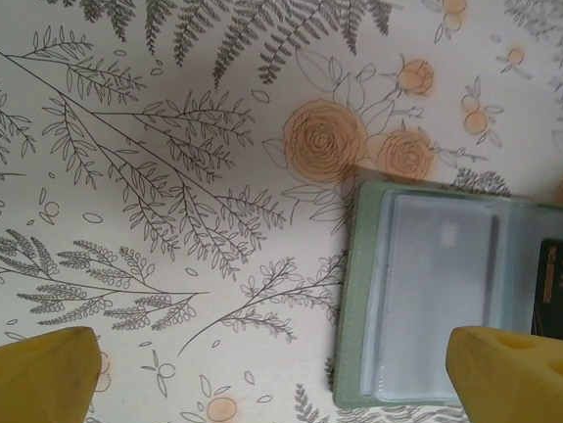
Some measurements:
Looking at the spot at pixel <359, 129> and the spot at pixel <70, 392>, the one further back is the spot at pixel <359, 129>.
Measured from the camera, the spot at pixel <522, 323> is 0.20 metres away.
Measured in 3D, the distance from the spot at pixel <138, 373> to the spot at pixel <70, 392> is 0.09 metres.
